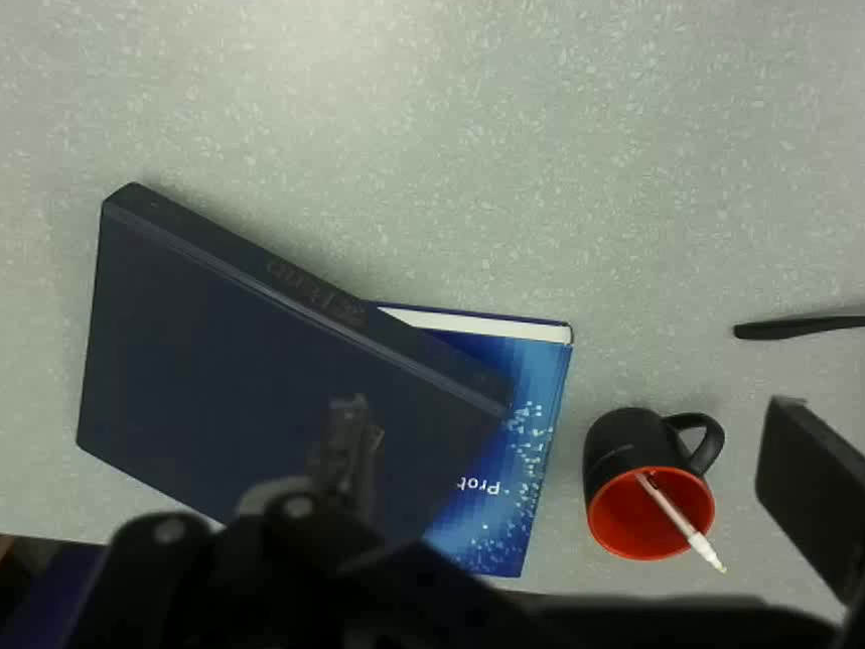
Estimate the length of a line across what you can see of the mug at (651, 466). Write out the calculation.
Actual span ≈ 10.9 cm
Opposite edges: (644, 559), (656, 415)
Span in the image = √((656 - 644)² + (559 - 415)²) = 144 px
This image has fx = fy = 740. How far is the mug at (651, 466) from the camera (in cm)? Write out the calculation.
Distance from the camera = focal length · actual span / span in the image = 740 · 10.9 / 144 = 56.0 cm
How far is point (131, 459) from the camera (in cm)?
61.2
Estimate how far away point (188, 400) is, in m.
0.553
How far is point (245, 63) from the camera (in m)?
0.476
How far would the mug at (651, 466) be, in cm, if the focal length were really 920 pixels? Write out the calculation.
Distance from the camera = focal length · actual span / span in the image = 920 · 10.9 / 144 = 69.6 cm
